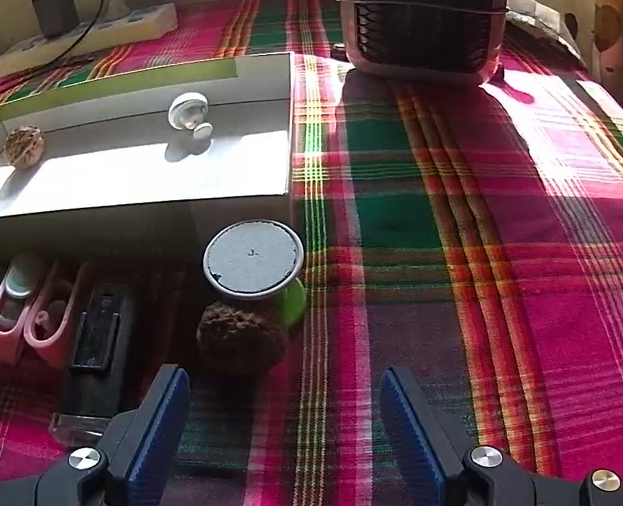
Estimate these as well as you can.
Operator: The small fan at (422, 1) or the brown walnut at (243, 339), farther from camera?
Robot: small fan
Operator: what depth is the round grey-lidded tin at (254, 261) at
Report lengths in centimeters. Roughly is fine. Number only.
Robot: 14
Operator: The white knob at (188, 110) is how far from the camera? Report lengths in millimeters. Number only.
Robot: 244
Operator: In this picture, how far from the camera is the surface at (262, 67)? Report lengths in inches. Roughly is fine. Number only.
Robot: 10
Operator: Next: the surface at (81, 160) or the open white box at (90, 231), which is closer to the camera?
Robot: open white box at (90, 231)
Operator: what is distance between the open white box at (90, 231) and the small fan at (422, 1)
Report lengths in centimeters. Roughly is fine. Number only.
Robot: 24
